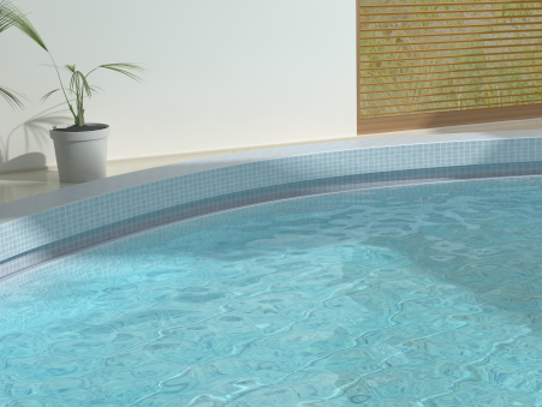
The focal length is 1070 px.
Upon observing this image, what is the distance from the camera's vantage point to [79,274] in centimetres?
640

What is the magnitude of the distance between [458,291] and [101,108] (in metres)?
3.51

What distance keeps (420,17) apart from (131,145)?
29.3 feet

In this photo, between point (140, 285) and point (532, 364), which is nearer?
point (532, 364)

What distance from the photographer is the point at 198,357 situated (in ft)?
16.6

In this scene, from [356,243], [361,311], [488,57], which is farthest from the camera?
[488,57]

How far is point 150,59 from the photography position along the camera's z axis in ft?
27.2

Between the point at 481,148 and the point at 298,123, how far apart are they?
60.2 inches

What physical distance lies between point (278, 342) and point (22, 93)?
11.9ft

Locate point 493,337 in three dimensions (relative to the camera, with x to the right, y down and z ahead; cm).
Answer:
(108, 66, 513)

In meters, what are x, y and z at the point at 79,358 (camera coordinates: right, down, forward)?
(-0.88, 0.72, 5.10)

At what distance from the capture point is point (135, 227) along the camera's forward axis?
7.34 m

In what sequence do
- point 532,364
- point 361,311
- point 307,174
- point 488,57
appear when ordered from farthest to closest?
point 488,57, point 307,174, point 361,311, point 532,364

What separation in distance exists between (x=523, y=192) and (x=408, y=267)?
2194mm

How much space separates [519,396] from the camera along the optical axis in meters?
4.45

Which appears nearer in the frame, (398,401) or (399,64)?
(398,401)

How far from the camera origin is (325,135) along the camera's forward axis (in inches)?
354

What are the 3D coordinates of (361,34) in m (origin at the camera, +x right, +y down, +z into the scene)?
(1.41, -2.66, 16.62)

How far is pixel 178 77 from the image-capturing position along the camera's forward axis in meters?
8.39

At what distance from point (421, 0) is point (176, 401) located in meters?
12.6

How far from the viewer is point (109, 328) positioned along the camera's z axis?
548 cm

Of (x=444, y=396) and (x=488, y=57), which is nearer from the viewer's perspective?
(x=444, y=396)

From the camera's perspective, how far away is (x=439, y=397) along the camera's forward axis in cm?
448
